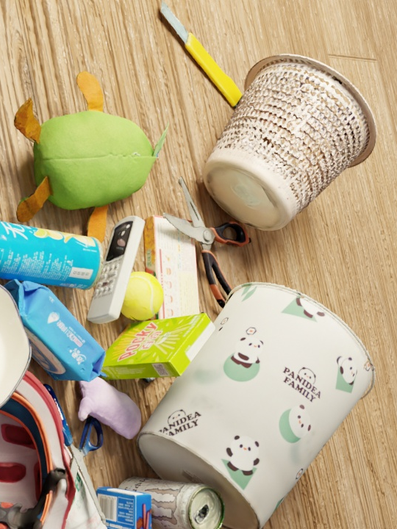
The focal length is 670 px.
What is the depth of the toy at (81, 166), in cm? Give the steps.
Edges: (90, 73), (90, 236)
Real size across the view ≈ 21.2 cm
Size in pixels = 236 - 73 = 163 px
Depth = focal length · real size / size in pixels = 670 · 21.2 / 163 = 87.1 cm
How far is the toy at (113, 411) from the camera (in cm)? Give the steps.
Edges: (81, 395), (141, 419)
Real size across the view ≈ 8.1 cm
Size in pixels = √((141 - 81)² + (419 - 395)²) = 65 px
Depth = focal length · real size / size in pixels = 670 · 8.1 / 65 = 83.5 cm
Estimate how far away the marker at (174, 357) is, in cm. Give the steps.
Edges: (180, 316), (180, 375)
Real size across the view ≈ 8.1 cm
Size in pixels = 375 - 316 = 59 px
Depth = focal length · real size / size in pixels = 670 · 8.1 / 59 = 92.0 cm
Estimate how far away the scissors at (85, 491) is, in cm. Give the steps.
Edges: (50, 386), (70, 528)
Real size across the view ≈ 16.8 cm
Size in pixels = √((70 - 50)² + (528 - 386)²) = 143 px
Depth = focal length · real size / size in pixels = 670 · 16.8 / 143 = 78.7 cm
